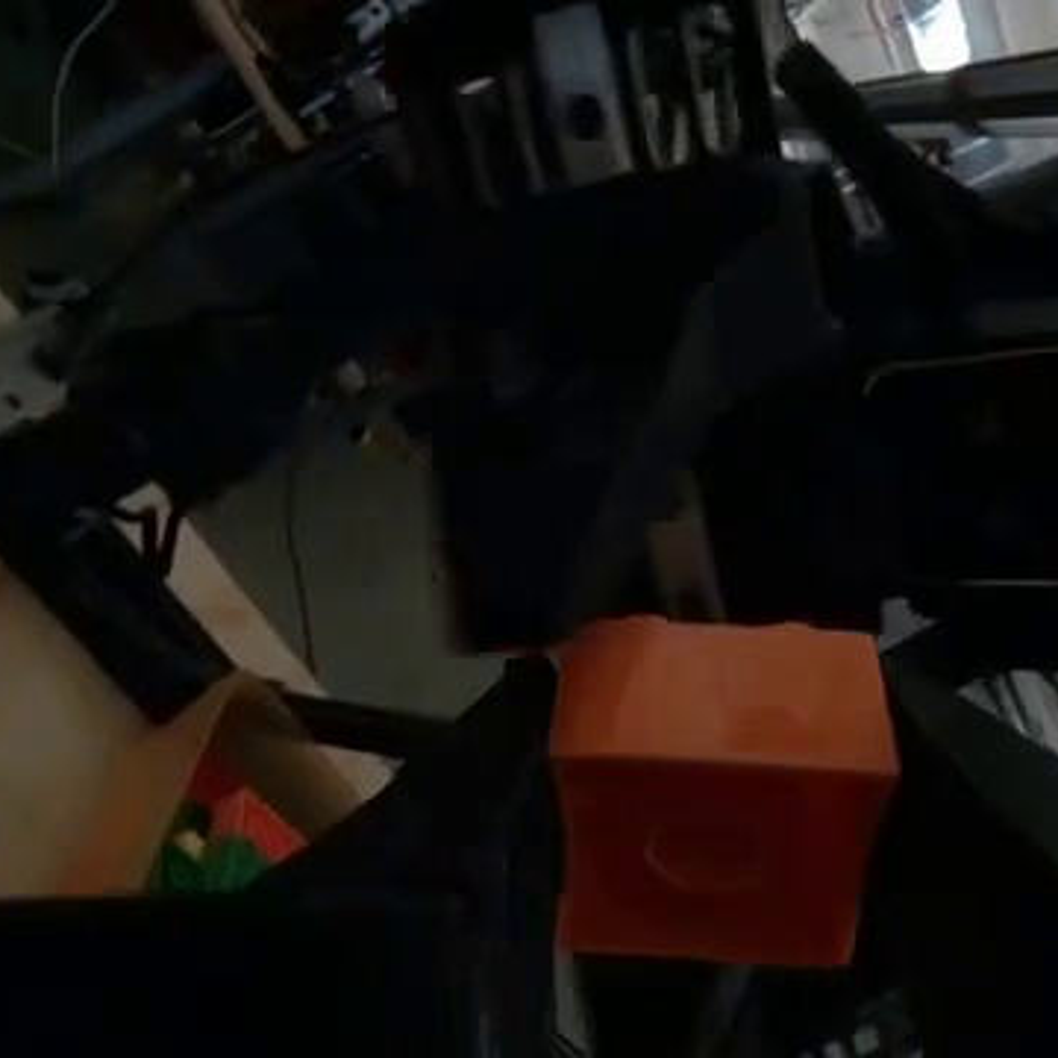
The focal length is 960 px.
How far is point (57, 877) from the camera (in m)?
0.41
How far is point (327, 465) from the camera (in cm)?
374.8
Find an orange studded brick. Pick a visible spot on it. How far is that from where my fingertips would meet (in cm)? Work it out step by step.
Where the fingertips would meet: at (715, 704), depth ~ 11.0 cm
Orange studded brick: at (724, 794), depth ~ 8.8 cm
Forward = object depth - fingertip depth = 8.8 - 11.0 = -2.2 cm
Right of the fingertips ~ -0.1 cm
Down from the fingertips ~ 0.5 cm
Total distance = sqrt(forward**2 + right**2 + down**2) = sqrt((-2.2)**2 + (-0.1)**2 + 0.5**2) = 2.3 cm
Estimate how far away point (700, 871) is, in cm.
9.4
